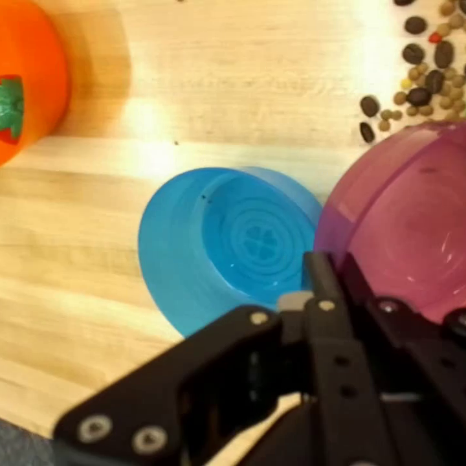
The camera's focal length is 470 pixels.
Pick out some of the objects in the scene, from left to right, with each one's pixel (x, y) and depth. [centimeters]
blue bowl: [213, 241]; 30.4 cm
dark brown bean: [369, 105]; 23.3 cm
dark brown bean: [413, 54]; 21.7 cm
dark brown bean: [414, 25]; 21.3 cm
dark brown bean: [418, 97]; 22.2 cm
dark brown bean: [435, 79]; 21.6 cm
dark brown bean: [444, 54]; 21.2 cm

